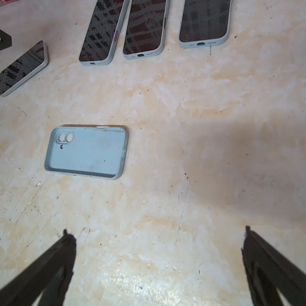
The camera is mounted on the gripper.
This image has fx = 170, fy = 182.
Estimate the left/right move needed to align the gripper with the light blue phone case located at (x=87, y=152). Answer in mm.
left 113 millimeters

Would the light blue phone case located at (x=87, y=152) remain out ahead of the end effector after it moves 400 millimeters forward?
no

